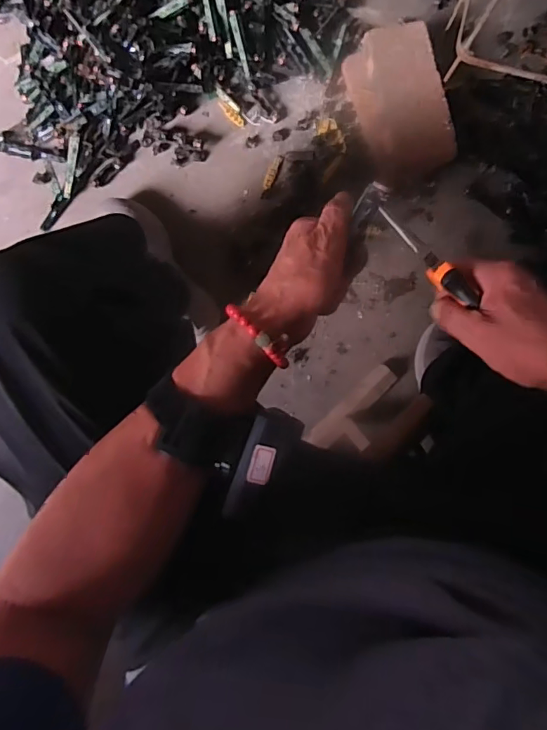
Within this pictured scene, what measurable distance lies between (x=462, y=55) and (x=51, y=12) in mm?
632

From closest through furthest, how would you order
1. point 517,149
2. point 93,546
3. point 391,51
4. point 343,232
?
point 93,546 < point 343,232 < point 391,51 < point 517,149

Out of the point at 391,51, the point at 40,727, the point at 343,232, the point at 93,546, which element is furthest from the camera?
the point at 391,51

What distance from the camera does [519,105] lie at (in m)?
0.720

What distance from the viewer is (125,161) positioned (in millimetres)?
767

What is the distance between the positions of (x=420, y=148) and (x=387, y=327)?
0.287 metres

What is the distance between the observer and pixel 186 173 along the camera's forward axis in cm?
77.0

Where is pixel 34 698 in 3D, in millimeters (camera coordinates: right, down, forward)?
(-101, 140, 256)

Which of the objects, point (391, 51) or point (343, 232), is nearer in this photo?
point (343, 232)

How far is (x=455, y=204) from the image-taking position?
0.749 meters

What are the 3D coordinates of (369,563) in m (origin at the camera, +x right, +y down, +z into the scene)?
(0.066, 0.125, 0.343)

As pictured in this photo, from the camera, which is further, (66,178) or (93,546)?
(66,178)

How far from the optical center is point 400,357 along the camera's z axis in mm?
777

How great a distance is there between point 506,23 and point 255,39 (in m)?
0.435

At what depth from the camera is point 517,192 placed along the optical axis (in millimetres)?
723

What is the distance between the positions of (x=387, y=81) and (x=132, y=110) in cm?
39.7

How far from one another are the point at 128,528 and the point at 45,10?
0.812 metres

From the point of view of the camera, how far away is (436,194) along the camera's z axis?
2.466ft

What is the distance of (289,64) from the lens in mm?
733

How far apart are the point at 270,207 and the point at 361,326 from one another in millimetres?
249

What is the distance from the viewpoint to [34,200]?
30.49 inches

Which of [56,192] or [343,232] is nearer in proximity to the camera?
[343,232]

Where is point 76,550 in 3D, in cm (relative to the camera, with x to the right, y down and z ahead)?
(-10.2, 9.3, 29.5)
